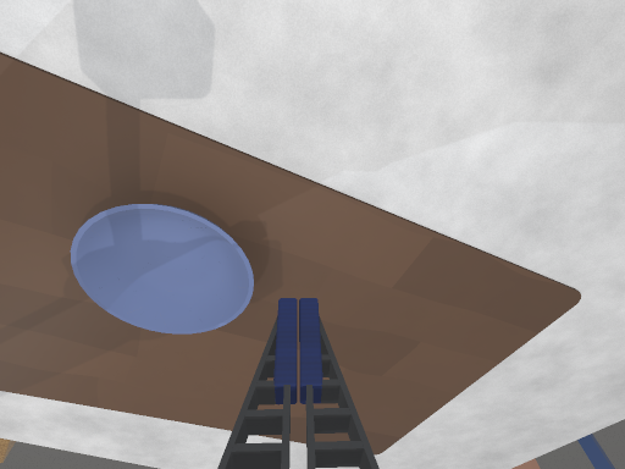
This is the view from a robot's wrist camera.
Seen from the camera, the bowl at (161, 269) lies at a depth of 9 in.
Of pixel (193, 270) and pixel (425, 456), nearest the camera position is pixel (193, 270).
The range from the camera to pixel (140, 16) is 6 in.
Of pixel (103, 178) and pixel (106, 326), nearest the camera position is pixel (103, 178).
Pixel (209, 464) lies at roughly 17 in from the camera.
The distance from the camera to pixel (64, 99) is 7 in.
